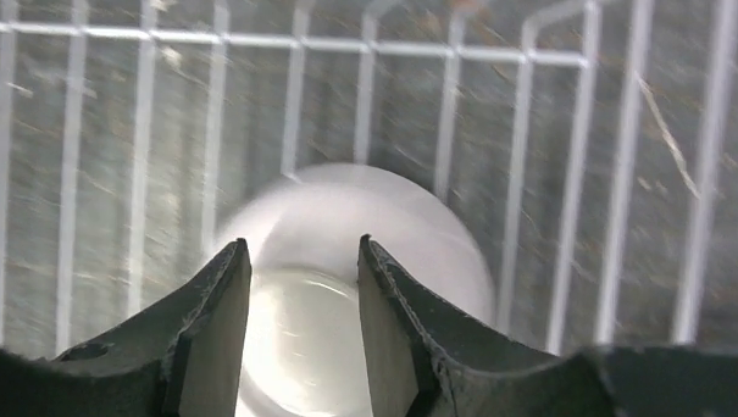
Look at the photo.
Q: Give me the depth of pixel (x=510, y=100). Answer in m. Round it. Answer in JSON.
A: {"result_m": 0.23}
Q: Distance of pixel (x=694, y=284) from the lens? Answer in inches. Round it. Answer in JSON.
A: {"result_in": 10}
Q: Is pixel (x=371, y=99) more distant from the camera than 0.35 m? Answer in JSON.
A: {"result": false}
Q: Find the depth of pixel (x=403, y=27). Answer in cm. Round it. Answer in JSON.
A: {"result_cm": 23}
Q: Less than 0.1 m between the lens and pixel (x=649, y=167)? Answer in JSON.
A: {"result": false}
